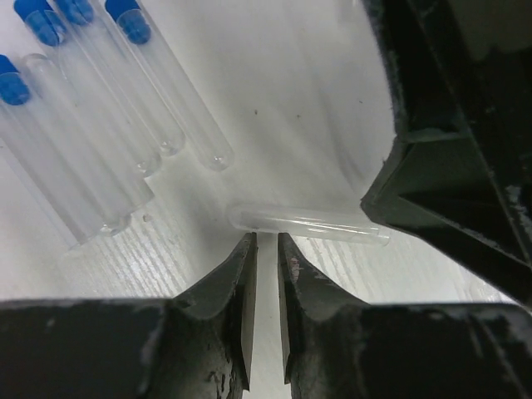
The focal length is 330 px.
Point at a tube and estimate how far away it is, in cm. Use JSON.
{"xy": [148, 46], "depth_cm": 14.4}
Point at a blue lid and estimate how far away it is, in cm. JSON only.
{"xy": [76, 16], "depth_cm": 13.4}
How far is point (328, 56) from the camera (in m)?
0.158
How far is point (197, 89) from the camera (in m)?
0.148
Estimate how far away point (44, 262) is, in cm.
13.8
